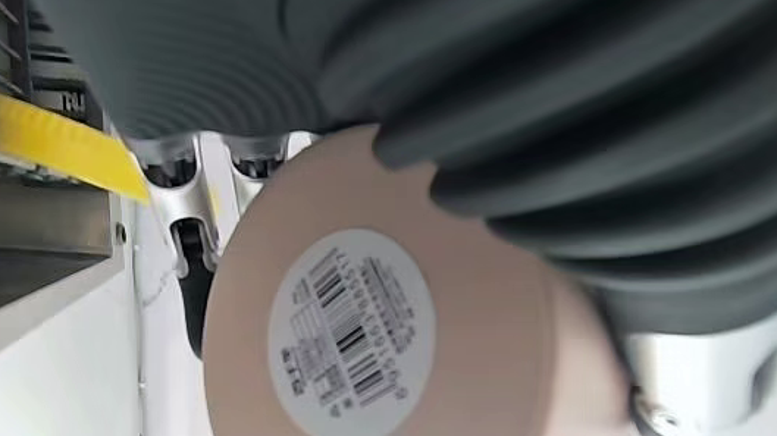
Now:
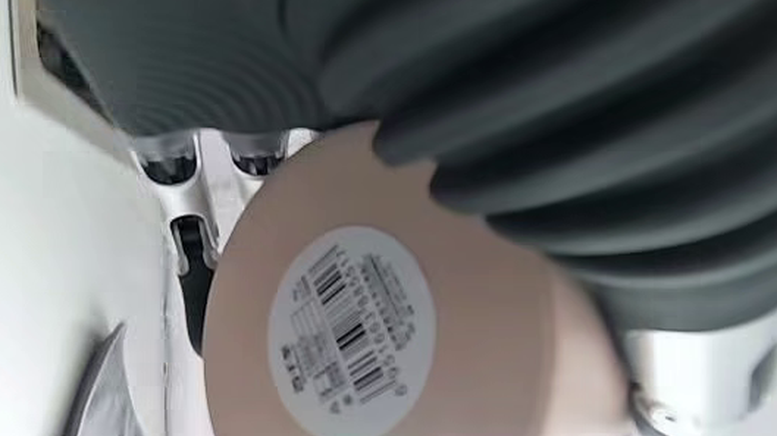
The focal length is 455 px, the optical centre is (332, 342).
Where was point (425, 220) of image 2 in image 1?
moved
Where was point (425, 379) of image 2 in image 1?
moved
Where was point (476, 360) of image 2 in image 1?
moved
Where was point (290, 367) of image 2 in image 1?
moved
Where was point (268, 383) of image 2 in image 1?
moved
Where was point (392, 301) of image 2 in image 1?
moved
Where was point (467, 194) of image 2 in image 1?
on the gripper
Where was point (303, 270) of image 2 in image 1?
moved
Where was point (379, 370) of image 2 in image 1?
moved
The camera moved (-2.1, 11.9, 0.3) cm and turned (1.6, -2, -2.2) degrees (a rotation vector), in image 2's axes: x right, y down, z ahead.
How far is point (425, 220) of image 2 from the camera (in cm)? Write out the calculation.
In image 1: it moved, so can't triangulate
Depth by eye ≈ 7.3 cm
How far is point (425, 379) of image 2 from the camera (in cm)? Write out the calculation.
In image 1: it moved, so can't triangulate
Depth by eye ≈ 7.5 cm
